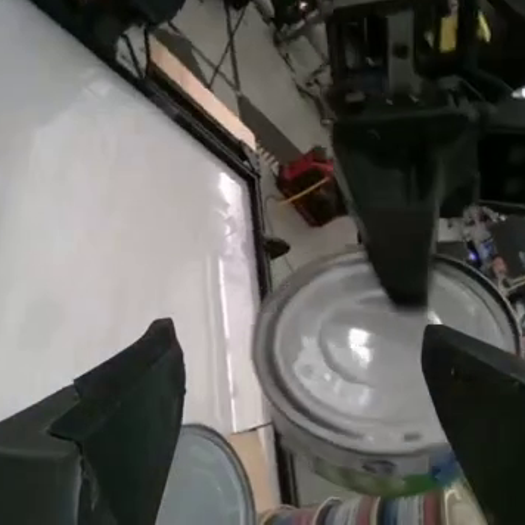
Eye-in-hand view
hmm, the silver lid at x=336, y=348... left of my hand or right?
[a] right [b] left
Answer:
[a] right
